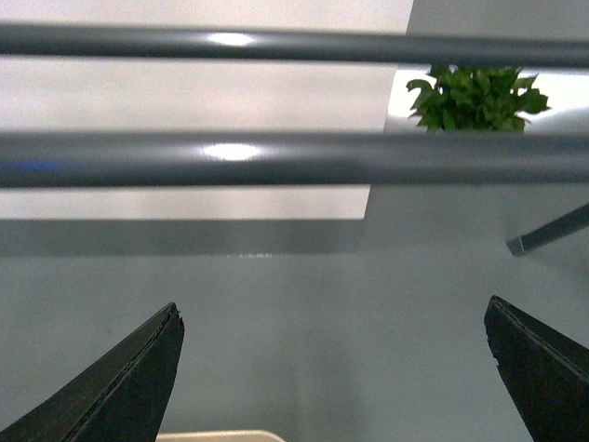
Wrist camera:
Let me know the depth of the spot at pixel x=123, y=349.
About 78 mm.
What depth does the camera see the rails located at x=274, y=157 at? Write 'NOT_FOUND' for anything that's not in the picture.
About 149 mm.
